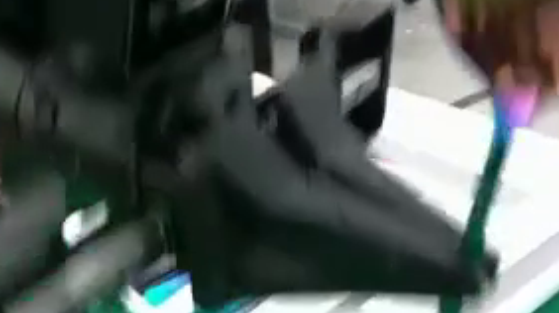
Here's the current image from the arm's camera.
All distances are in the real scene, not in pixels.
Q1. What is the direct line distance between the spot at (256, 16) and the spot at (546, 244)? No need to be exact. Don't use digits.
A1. two hundred thirty-six centimetres

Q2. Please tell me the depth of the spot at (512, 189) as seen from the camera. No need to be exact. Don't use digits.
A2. sixty centimetres

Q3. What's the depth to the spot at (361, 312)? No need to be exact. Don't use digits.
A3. forty-six centimetres

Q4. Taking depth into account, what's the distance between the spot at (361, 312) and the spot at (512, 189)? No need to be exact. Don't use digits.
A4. twenty-two centimetres

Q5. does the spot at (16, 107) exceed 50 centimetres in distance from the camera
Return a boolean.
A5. false

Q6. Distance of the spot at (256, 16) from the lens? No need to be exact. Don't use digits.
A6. two hundred seventy-seven centimetres

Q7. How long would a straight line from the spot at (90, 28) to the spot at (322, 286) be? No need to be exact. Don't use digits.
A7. ten centimetres

